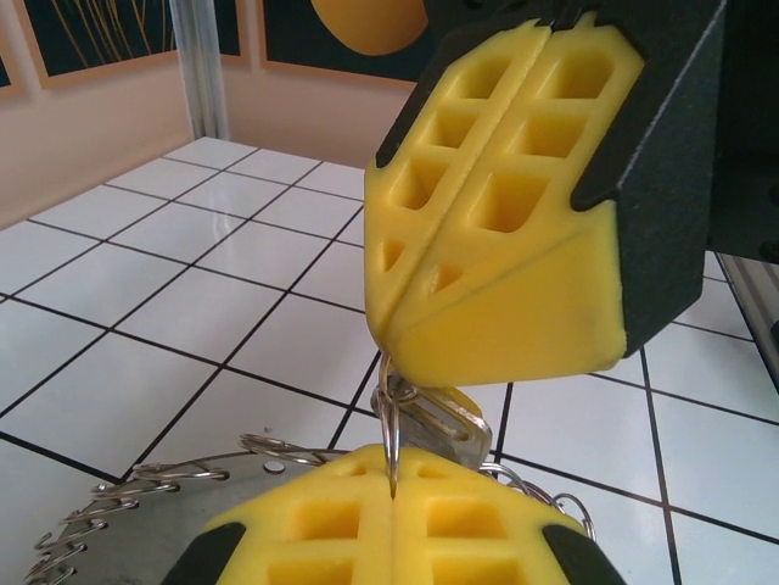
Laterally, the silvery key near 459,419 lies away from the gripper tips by 1.3 centimetres right.
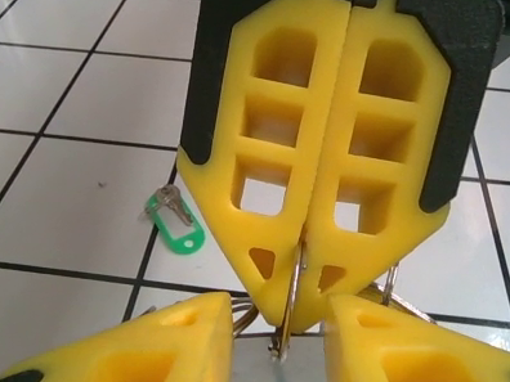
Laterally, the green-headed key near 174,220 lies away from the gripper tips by 5.9 centimetres left.
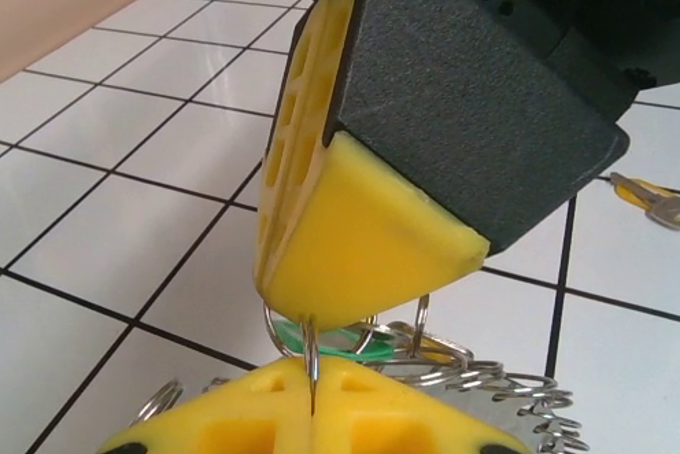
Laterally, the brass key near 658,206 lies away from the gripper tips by 20.5 centimetres right.
